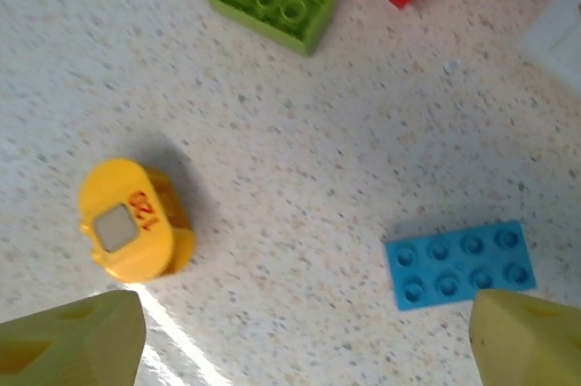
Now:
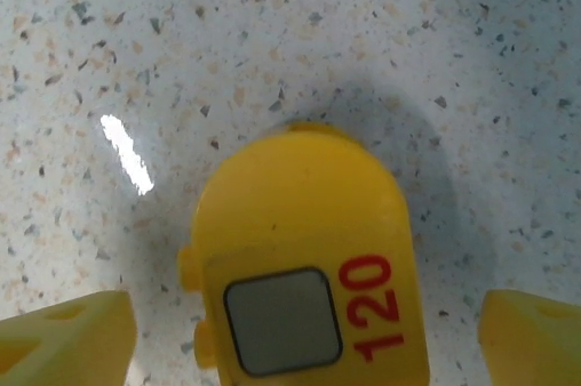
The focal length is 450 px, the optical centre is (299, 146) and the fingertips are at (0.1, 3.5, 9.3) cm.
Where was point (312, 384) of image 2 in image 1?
[131, 247]
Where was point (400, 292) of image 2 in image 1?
[151, 202]
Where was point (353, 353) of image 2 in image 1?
[142, 230]
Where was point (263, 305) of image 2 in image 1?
[107, 224]
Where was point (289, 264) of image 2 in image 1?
[112, 204]
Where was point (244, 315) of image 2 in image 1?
[102, 230]
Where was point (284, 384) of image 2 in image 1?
[122, 252]
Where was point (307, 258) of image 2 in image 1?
[117, 199]
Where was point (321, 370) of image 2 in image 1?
[133, 241]
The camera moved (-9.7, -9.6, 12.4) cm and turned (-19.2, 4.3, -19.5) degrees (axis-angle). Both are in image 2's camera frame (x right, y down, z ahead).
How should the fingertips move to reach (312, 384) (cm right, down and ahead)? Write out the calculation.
In image 1: (131, 247)
Lens distortion: small
Without the rotation = (131, 247) rotated by (19.2, -4.3, 19.5) degrees = (92, 28)
Parallax in y = 28 - 384 = -356 px
Pixels from centre = 28 - 146 = -118 px
Depth = (focal length * move down - pixels from centre * move ahead) / parallax = (450 * (-9.6) - (-118) * 12.4) / (-356) = (-4320 - (-1463.2)) / (-356) = -2856.8 / (-356) = 8.0 cm
Right of the camera = (x - centre x) * depth / focal length = (312 - 299) * 8.0 / 450 = 0.2 cm
Down from the camera = (y - centre y) * depth / focal length = (384 - 146) * 8.0 / 450 = 4.2 cm
Offset = (right, down, depth) - fingertips = (0.2, 4.2, 8.0) - (0.1, 3.5, 9.3) = (0.1, 0.7, -1.3) cm
Is that point where the fingertips would close? yes
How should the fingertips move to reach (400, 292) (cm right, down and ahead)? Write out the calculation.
In image 1: (151, 202)
Lens distortion: small
Without the rotation = (151, 202) rotated by (19.2, -4.3, 19.5) degrees = (123, -11)
Parallax in y = -11 - 292 = -303 px
Pixels from centre = -11 - 146 = -157 px
Depth = (focal length * move down - pixels from centre * move ahead) / parallax = (450 * (-9.6) - (-157) * 12.4) / (-303) = (-4320 - (-1946.8)) / (-303) = -2373.2 / (-303) = 7.8 cm
Right of the camera = (x - centre x) * depth / focal length = (400 - 299) * 7.8 / 450 = 1.8 cm
Down from the camera = (y - centre y) * depth / focal length = (292 - 146) * 7.8 / 450 = 2.5 cm
Offset = (right, down, depth) - fingertips = (1.8, 2.5, 7.8) - (0.1, 3.5, 9.3) = (1.7, -1.0, -1.5) cm
Is that point where the fingertips would close? maybe
